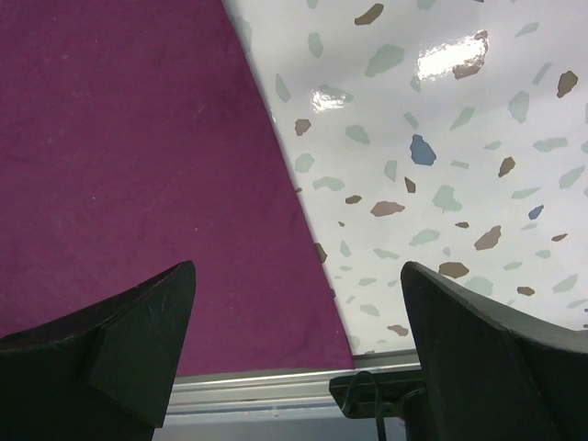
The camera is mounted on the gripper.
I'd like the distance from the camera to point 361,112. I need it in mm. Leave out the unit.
199
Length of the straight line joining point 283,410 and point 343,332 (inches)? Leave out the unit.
6.7
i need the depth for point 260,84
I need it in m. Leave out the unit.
0.196
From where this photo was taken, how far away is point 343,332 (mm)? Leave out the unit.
318
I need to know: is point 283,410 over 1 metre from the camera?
no
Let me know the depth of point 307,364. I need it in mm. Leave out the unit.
358
